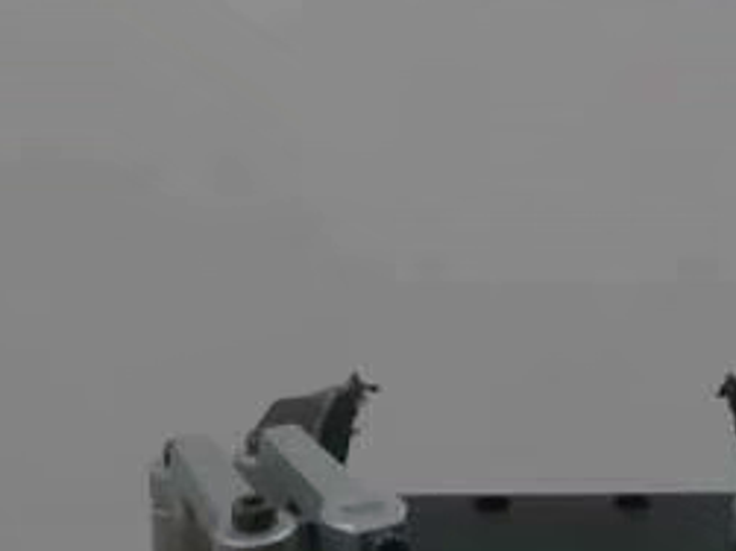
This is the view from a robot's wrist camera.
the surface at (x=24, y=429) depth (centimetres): 74.0
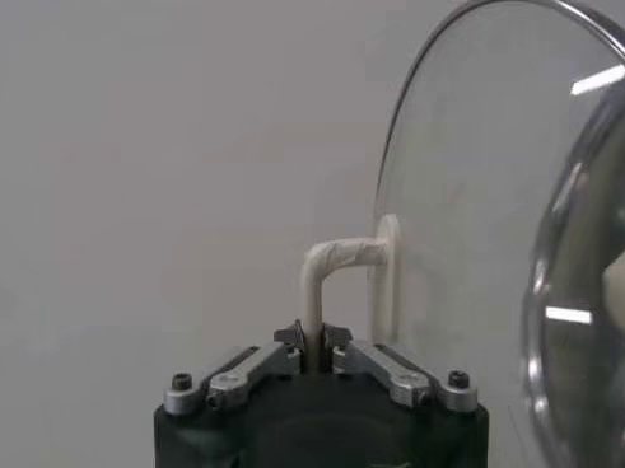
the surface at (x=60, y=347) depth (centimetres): 55.1
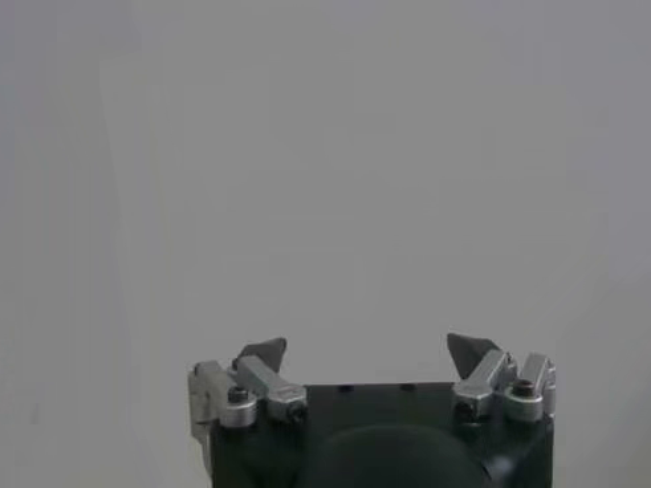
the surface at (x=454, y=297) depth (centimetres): 48.3
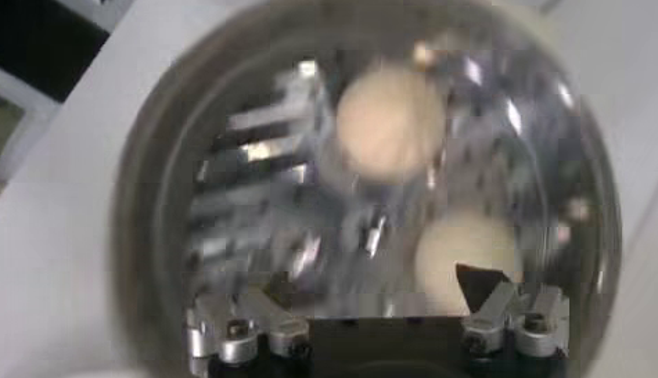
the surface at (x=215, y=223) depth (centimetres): 32.2
